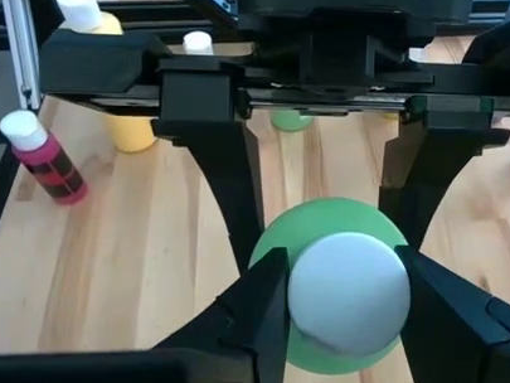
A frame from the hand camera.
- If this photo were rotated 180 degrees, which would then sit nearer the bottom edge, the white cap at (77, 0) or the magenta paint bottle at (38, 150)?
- The white cap.
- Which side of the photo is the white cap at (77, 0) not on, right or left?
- Right.
